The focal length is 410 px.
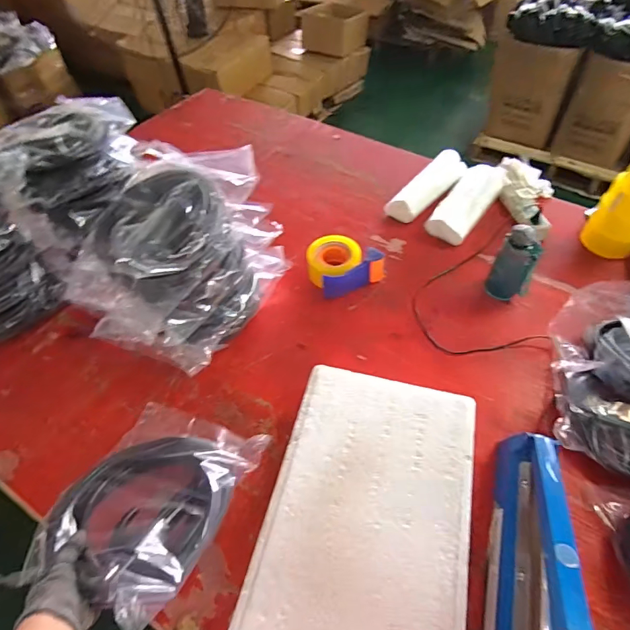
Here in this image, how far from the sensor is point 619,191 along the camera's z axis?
0.833 m

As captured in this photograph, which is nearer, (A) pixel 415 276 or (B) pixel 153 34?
(A) pixel 415 276

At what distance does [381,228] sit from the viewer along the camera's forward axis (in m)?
1.012

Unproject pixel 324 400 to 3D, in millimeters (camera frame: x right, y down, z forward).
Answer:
(17, 142, 684)

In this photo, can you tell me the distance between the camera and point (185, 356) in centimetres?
71.1

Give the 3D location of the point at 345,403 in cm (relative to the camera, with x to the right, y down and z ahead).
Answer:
(5.1, 14.6, 67.9)

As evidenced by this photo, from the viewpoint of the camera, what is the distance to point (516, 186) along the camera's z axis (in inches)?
41.62

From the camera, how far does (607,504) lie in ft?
1.987

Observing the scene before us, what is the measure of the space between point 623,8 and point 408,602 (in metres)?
2.374

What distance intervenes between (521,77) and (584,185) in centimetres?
60.0

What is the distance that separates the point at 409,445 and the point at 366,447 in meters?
0.067

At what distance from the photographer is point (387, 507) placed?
0.589 metres

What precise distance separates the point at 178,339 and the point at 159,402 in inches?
5.70

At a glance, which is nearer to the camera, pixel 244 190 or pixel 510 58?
pixel 244 190

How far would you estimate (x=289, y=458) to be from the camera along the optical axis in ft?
2.071

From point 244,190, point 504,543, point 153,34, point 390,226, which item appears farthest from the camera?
point 153,34

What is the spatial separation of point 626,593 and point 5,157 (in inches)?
46.14

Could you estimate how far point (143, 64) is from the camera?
198.8cm

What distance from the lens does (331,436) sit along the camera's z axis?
65.0 centimetres

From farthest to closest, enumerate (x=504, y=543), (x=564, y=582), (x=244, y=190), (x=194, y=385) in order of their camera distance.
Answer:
1. (x=194, y=385)
2. (x=244, y=190)
3. (x=504, y=543)
4. (x=564, y=582)

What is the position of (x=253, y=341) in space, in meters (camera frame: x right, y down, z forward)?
(-0.120, 0.052, 0.825)

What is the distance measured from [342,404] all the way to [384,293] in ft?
0.980

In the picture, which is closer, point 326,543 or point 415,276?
point 326,543
